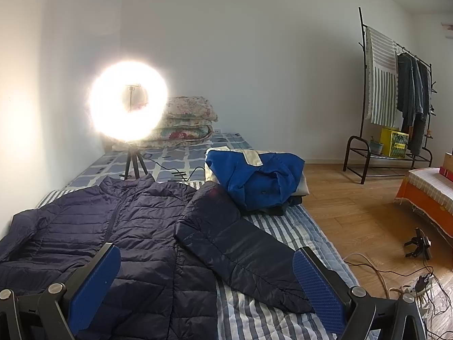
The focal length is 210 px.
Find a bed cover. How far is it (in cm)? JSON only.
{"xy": [271, 332], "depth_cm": 26.3}
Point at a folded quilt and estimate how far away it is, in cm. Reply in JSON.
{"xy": [190, 125], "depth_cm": 131.1}
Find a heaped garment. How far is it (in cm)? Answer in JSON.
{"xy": [258, 176], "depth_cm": 60.4}
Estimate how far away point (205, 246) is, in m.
0.428
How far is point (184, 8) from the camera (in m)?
1.240
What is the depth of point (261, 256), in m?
0.416
